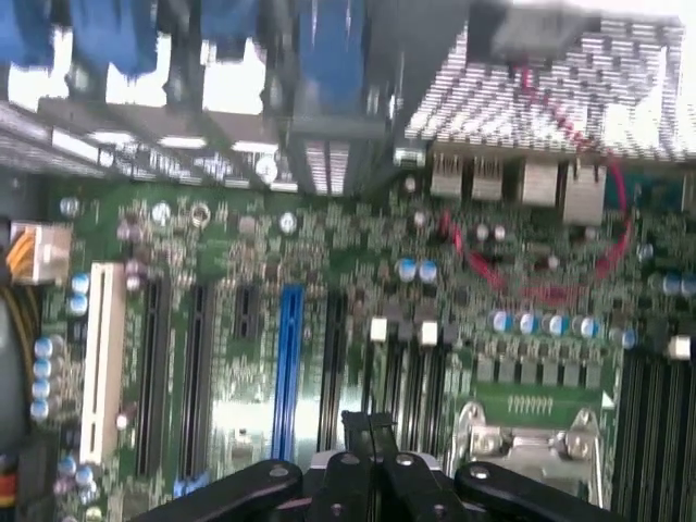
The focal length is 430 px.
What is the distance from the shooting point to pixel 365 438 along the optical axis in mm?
116

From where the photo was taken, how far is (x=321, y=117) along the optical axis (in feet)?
0.300

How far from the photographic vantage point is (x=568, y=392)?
0.205 m

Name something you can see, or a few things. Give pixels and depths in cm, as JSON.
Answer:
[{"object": "socket", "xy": [533, 435], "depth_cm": 20.1}]

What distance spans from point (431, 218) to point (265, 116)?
0.121 metres

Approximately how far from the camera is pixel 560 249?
0.204 m

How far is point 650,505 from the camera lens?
205 mm

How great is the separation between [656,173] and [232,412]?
216mm

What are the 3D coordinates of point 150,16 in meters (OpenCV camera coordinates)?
(-0.037, -0.047, 0.080)

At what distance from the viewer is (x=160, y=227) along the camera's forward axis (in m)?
0.198

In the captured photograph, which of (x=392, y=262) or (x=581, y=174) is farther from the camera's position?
(x=392, y=262)

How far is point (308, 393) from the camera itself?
0.200 m

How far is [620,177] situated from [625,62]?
134 millimetres

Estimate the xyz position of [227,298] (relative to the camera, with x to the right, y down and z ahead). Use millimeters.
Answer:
(-56, 15, 200)

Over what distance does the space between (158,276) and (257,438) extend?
8.8 centimetres

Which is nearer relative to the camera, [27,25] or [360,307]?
[27,25]

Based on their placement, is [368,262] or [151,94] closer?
[151,94]

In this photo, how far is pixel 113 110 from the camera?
0.098m
